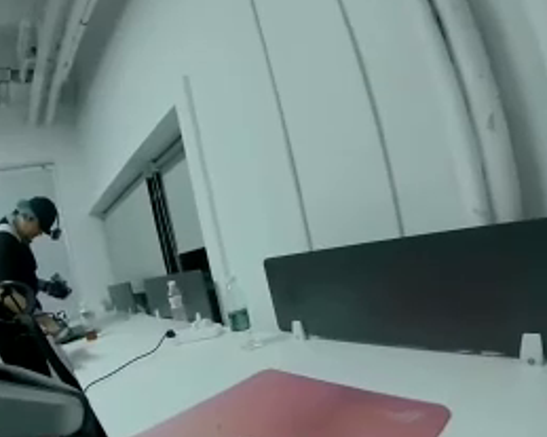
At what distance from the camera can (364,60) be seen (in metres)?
0.785

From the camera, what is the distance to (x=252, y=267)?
118.3 cm

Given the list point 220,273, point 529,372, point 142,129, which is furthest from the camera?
point 142,129

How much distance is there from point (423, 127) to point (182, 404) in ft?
2.665

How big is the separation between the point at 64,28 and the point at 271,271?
92.31 inches

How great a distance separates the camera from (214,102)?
125.2 centimetres

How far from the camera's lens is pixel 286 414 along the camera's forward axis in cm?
48.4

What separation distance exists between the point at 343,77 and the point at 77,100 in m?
3.080

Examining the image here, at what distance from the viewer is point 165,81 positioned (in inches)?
59.73

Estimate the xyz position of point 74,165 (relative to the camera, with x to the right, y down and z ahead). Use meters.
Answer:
(-1.970, -0.600, 2.946)

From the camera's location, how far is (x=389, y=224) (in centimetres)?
78.6

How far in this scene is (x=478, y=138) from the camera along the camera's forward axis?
1.818ft

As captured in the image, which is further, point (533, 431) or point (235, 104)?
point (235, 104)

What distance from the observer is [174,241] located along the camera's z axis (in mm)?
2027

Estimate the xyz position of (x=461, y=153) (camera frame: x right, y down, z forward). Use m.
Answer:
(0.349, -0.133, 0.566)

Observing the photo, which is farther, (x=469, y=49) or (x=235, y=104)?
(x=235, y=104)

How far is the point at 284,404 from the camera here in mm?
521

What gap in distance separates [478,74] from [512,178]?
202 mm

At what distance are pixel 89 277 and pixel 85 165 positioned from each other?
1.096 meters

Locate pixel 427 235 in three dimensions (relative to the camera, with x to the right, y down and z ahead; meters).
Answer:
(0.296, 0.024, 0.588)

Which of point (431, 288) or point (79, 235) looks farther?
point (79, 235)

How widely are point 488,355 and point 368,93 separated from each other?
654 mm

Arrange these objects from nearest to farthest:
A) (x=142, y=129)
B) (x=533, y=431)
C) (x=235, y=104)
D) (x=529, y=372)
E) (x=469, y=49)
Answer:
(x=533, y=431), (x=529, y=372), (x=469, y=49), (x=235, y=104), (x=142, y=129)
